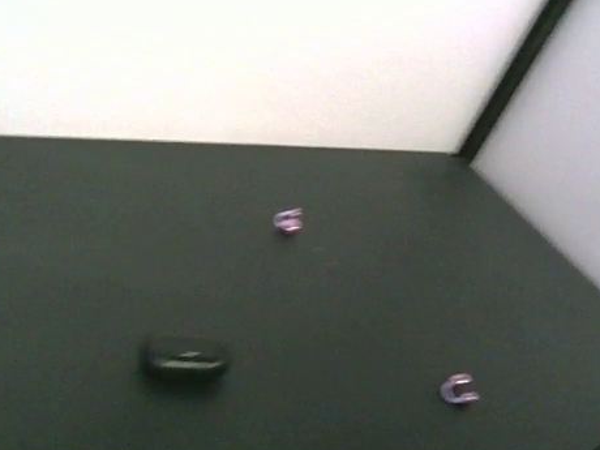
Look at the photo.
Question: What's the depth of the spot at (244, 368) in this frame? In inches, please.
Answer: The spot at (244, 368) sits about 17.8 in away.

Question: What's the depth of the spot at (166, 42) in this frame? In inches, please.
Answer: The spot at (166, 42) sits about 24.2 in away.

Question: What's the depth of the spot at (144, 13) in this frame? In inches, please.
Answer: The spot at (144, 13) sits about 23.0 in away.

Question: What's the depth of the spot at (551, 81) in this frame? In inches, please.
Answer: The spot at (551, 81) sits about 33.8 in away.

